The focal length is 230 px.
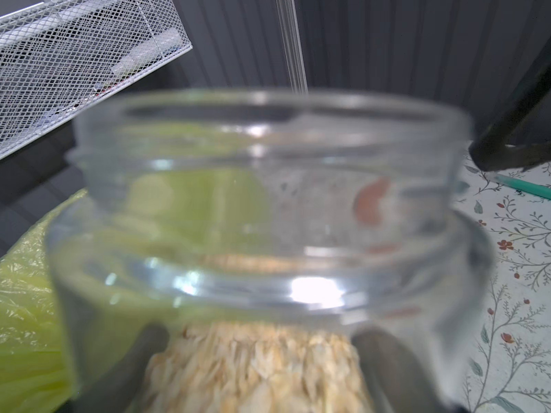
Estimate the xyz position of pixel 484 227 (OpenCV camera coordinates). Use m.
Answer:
(0.363, 0.034, 0.434)

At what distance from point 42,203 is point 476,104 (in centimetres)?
90.5

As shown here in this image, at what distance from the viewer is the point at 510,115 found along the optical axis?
120 millimetres

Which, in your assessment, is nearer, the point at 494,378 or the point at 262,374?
the point at 262,374

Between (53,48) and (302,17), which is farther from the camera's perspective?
(302,17)

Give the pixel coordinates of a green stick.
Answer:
(536, 189)

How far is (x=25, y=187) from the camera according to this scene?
1.215 feet

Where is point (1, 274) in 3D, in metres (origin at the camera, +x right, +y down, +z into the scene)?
(-0.276, 0.064, 0.213)

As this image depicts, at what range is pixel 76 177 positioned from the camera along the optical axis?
16.56 inches

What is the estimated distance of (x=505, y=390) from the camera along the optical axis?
11.82 inches

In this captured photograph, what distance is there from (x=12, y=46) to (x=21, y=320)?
1.158 ft

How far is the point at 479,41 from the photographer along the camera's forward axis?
477 mm

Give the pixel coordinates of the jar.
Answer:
(268, 215)

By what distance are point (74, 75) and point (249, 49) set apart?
1.394 feet

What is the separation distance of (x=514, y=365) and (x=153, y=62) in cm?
64.2

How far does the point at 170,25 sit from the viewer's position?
1.240ft

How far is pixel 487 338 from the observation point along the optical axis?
336 mm

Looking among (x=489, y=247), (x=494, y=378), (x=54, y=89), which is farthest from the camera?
(x=489, y=247)

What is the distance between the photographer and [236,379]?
0.049 meters
